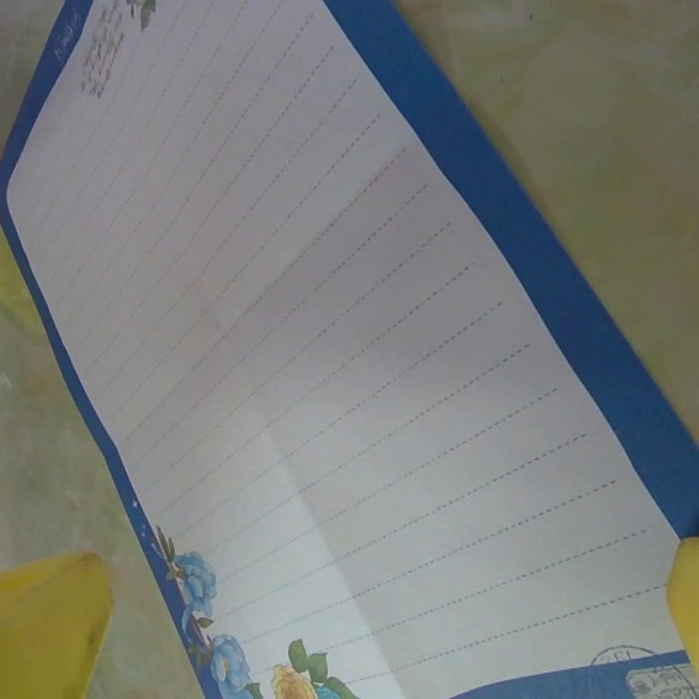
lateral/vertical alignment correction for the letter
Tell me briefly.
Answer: Slide 0.9 cm left and 1.4 cm up.
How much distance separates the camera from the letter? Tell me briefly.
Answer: 13.0 cm or so.
